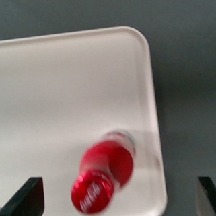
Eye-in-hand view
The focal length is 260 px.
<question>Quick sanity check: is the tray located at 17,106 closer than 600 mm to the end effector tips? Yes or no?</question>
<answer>yes</answer>
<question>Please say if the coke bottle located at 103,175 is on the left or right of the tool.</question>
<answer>left</answer>
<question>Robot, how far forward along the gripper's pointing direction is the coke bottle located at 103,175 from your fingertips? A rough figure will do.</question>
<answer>around 2 cm</answer>
